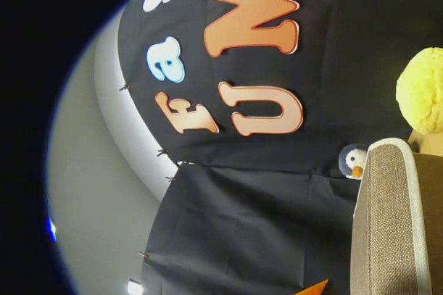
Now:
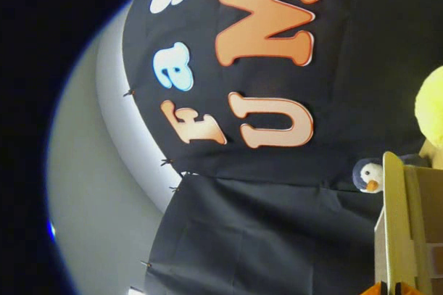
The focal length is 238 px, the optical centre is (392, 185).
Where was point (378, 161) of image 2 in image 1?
[364, 147]
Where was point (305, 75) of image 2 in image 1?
[292, 62]
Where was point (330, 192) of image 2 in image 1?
[322, 179]
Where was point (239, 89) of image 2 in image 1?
[228, 78]
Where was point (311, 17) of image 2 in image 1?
[295, 6]
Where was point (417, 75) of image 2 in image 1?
[401, 61]
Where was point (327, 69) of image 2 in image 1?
[314, 57]
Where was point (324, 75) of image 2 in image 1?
[311, 62]
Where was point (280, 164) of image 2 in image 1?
[272, 151]
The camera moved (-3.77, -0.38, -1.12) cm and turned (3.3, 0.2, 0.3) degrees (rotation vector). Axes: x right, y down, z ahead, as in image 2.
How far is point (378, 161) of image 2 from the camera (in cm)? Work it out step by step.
Match in image 1: (364, 147)
Lens distortion: too large to triangulate
Depth by eye ≈ 60.6 cm
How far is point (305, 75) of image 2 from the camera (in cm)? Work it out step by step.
Match in image 1: (292, 62)
Lens distortion: too large to triangulate
Depth by eye ≈ 57.2 cm
